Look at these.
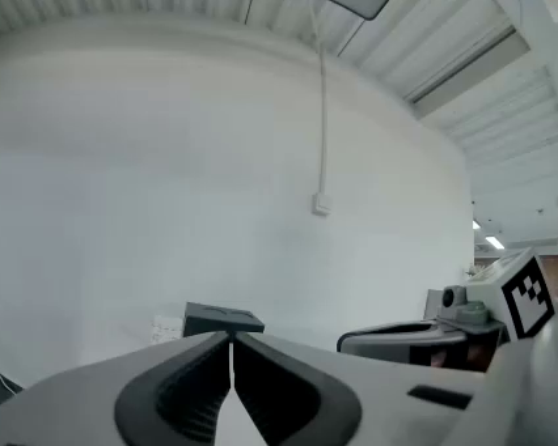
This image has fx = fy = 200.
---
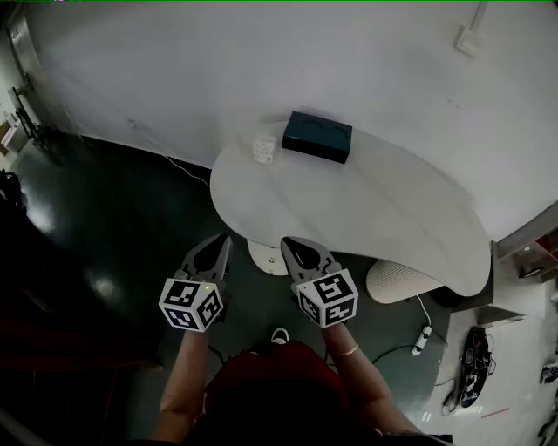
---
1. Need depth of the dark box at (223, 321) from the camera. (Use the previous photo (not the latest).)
Around 51.0 cm
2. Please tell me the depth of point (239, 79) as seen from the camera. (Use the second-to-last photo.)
Around 91.0 cm
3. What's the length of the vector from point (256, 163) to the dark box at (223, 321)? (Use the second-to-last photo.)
Around 66.6 cm
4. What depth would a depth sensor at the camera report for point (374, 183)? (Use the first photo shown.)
Around 113.5 cm
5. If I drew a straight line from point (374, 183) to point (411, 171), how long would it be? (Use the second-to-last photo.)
Around 45.0 cm
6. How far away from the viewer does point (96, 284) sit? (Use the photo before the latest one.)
Around 54.3 cm
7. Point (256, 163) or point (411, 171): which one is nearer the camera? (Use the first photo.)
Point (256, 163)
